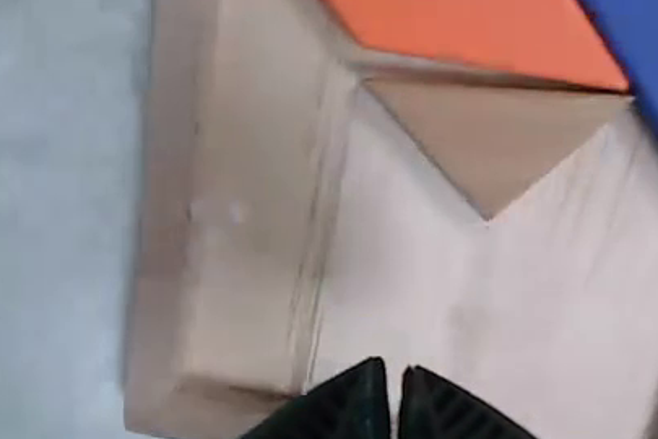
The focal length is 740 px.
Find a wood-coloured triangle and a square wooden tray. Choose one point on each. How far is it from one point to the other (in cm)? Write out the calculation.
Wood-coloured triangle: pixel (496, 140), depth ≈ 14.7 cm
Square wooden tray: pixel (307, 246), depth ≈ 15.7 cm
Gap across the image ≈ 4.4 cm
Depth gap = 15.7 - 14.7 = 1.0 cm
Total distance = sqrt(gap across the image^2 + depth gap^2) = sqrt(4.4^2 + 1.0^2) = 4.5 cm
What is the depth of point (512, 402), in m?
0.163
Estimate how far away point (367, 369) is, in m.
0.127
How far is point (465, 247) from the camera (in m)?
0.155
